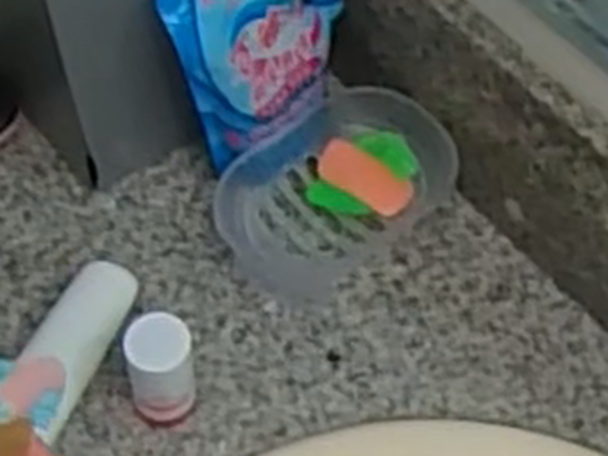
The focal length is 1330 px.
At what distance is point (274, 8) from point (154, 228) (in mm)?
166

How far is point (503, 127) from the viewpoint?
770 millimetres

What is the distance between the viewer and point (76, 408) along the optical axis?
0.79m

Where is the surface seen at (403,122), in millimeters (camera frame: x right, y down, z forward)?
(63, -67, 845)

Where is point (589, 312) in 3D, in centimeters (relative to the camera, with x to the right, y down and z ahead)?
(17.5, 5.2, 81.3)

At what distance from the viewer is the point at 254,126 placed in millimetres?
798

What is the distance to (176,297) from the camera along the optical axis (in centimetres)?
81.7

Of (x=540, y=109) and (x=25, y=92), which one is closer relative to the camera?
(x=540, y=109)

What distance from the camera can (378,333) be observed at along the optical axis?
0.80 m

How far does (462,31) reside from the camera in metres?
0.74

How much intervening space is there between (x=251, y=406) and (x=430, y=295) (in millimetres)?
132

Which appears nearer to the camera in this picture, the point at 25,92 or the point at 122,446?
the point at 122,446

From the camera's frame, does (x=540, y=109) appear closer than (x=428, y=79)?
Yes

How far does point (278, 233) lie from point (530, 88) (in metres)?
0.19

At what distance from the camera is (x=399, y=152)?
831 mm

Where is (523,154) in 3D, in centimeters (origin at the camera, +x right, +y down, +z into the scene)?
(12.8, -4.3, 77.2)

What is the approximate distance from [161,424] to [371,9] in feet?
0.91

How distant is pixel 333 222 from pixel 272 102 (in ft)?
0.28

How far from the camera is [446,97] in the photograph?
799 millimetres

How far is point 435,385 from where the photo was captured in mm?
791

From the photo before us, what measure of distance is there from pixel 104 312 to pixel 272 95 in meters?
0.16
